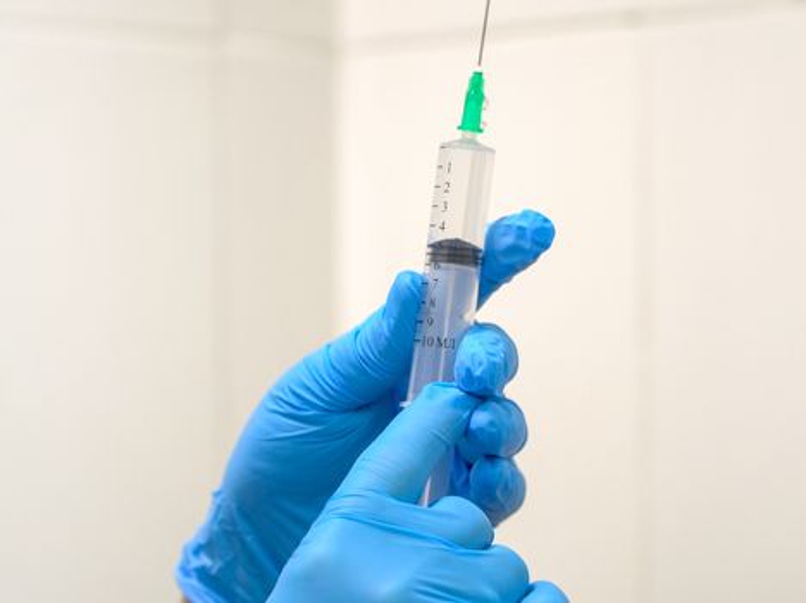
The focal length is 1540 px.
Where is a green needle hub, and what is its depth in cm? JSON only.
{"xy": [474, 104], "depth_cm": 45.6}
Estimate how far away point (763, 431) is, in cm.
58.3
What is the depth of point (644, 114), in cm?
60.4
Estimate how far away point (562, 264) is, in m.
0.621
